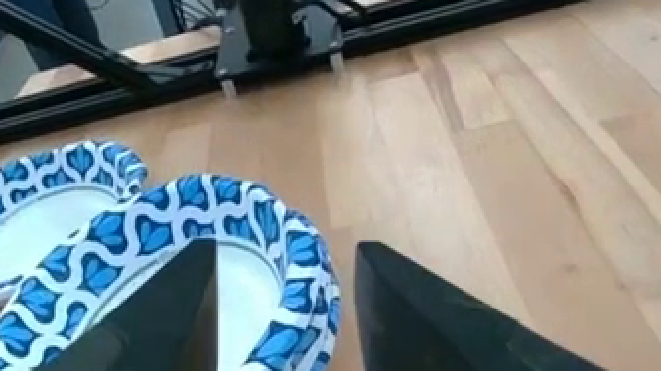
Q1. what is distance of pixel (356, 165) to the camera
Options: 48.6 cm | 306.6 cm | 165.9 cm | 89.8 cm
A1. 48.6 cm

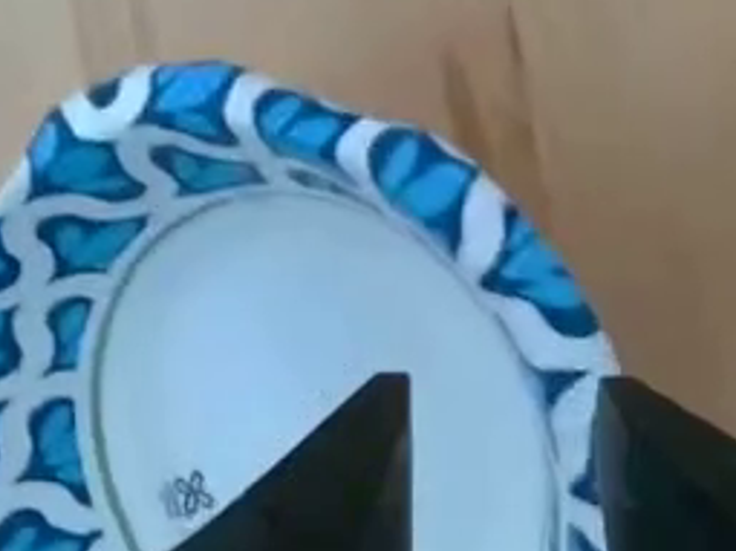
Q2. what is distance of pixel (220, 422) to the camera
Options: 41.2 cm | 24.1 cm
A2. 24.1 cm

